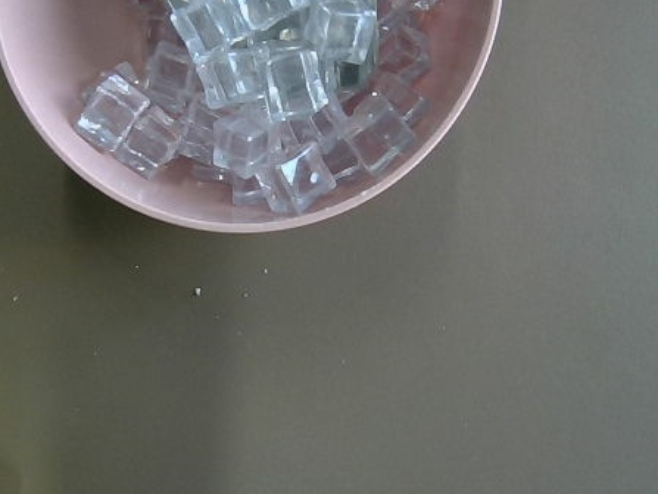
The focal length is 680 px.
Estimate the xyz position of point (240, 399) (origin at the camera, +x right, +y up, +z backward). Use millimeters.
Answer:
(-47, -81, -361)

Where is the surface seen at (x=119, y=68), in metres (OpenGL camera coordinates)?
(-0.098, 0.084, -0.314)

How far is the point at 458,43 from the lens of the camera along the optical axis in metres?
0.295

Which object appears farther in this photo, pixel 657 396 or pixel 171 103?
pixel 657 396

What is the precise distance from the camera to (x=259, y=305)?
0.360 metres

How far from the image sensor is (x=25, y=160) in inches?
14.04

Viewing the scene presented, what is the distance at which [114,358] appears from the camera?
36.0cm

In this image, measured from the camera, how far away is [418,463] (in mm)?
363

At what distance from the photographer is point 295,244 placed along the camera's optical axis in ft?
1.181

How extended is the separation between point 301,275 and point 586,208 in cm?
15.2

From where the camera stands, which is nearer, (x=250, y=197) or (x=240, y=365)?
(x=250, y=197)

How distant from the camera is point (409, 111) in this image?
11.56 inches

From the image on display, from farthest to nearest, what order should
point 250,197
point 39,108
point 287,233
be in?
point 287,233, point 250,197, point 39,108

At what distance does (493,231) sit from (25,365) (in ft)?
0.852

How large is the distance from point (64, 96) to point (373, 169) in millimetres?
139

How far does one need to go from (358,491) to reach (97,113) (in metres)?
0.232

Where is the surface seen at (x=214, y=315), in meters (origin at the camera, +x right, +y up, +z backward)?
(-0.061, -0.037, -0.360)

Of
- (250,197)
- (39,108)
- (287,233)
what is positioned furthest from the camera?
(287,233)

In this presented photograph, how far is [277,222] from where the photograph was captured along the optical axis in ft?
0.869

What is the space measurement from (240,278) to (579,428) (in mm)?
193

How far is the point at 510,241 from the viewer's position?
1.187ft

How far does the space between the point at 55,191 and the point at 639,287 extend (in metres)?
0.311
